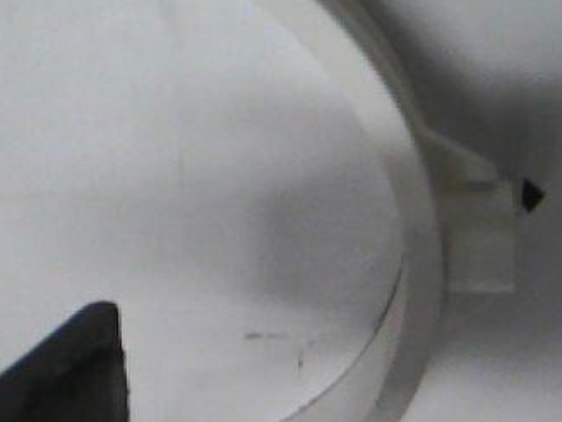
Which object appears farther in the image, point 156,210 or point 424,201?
point 156,210

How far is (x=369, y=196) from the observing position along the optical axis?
0.151 m

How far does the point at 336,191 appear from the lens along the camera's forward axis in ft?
0.497

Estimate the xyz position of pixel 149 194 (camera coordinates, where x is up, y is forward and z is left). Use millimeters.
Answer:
(3, 157, 24)

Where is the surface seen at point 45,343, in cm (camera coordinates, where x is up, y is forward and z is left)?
(-1.5, 10.5, 2.7)

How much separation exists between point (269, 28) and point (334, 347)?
0.064m

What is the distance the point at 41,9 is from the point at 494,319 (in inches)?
3.85

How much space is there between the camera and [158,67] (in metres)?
0.146

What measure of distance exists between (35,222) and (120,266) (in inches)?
0.69

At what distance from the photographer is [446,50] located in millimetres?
137

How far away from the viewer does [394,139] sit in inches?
4.81

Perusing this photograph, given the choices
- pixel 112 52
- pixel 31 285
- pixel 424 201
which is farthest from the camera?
pixel 31 285

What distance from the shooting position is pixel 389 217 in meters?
0.153

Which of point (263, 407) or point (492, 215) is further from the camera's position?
point (263, 407)

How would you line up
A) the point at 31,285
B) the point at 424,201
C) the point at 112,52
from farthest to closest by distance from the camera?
the point at 31,285
the point at 112,52
the point at 424,201

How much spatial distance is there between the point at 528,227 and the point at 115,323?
0.246 ft

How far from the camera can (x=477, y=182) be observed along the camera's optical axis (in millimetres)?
133

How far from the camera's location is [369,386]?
0.156 metres

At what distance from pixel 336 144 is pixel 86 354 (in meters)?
0.062

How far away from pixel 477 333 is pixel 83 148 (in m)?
0.080

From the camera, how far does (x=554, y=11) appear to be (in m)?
0.132

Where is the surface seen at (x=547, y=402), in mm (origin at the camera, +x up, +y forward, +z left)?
(-37, 165, -52)

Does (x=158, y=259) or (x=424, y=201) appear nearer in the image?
(x=424, y=201)
